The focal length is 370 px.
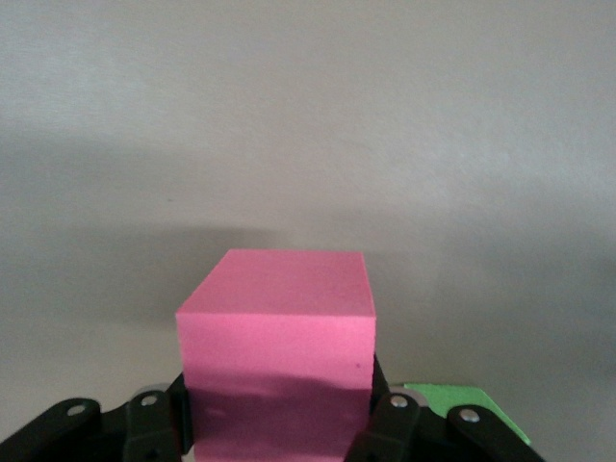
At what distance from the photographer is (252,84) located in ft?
0.732

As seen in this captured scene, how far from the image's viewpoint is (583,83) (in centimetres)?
23.9

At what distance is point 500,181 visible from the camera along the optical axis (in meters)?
0.248

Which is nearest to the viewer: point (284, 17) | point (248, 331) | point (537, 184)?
point (248, 331)

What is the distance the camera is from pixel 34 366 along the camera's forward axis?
9.72 inches

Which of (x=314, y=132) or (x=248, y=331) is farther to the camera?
(x=314, y=132)

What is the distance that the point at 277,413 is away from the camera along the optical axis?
0.114m

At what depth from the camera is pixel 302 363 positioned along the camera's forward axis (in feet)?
0.358

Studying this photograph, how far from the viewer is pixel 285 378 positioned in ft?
0.364

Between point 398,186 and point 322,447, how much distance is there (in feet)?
0.554

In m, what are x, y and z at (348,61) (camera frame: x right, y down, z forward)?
(0.023, -0.105, 0.225)

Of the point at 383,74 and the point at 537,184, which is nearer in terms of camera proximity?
the point at 383,74

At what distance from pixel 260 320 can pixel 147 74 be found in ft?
0.596

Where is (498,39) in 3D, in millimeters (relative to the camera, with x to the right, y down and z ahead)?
(116, -121, 229)

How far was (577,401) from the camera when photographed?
0.950 feet

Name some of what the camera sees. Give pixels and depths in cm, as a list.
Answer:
- red block (276,328): 10.6 cm

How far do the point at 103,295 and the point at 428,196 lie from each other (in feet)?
0.731

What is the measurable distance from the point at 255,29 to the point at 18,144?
156 mm
